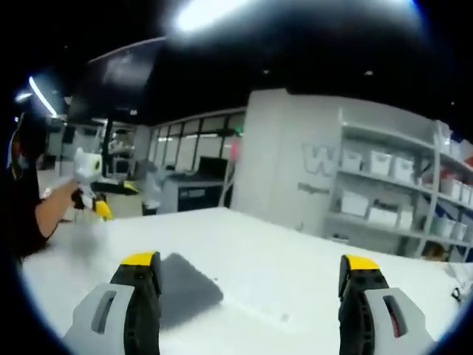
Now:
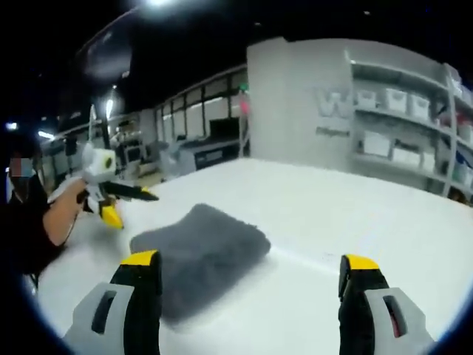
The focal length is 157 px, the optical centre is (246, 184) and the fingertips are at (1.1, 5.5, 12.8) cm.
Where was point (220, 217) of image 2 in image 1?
[188, 267]
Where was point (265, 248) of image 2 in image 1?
[219, 296]
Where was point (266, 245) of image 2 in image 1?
[220, 295]
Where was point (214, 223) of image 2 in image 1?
[183, 270]
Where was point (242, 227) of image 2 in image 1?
[203, 279]
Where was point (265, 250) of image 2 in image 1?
[219, 298]
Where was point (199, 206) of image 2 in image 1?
[173, 255]
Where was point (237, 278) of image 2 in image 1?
[197, 313]
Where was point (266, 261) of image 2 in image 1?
[220, 305]
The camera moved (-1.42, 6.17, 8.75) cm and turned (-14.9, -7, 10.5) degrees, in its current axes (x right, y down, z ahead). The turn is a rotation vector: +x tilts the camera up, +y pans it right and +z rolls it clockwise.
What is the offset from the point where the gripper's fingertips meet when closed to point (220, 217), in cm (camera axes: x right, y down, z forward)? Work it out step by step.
Match in image 1: (188, 267)
Lens distortion: too large to triangulate
Depth by eye ≈ 25.5 cm
Right of the camera ≈ -4.3 cm
Down from the camera ≈ 5.5 cm
From the fingertips = (right, down, depth) - fingertips = (-4.3, 5.5, 25.5) - (1.1, 5.5, 12.8) = (-5.4, 0.0, 12.7) cm
Would the fingertips close on that exact spot? no
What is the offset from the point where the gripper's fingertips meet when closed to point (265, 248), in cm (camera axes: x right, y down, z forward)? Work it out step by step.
Match in image 1: (219, 296)
Lens distortion: too large to triangulate
Depth by eye ≈ 21.6 cm
Right of the camera ≈ 2.8 cm
Down from the camera ≈ 9.3 cm
From the fingertips = (right, down, depth) - fingertips = (2.8, 9.3, 21.6) - (1.1, 5.5, 12.8) = (1.7, 3.8, 8.8) cm
Would the fingertips close on that exact spot? no
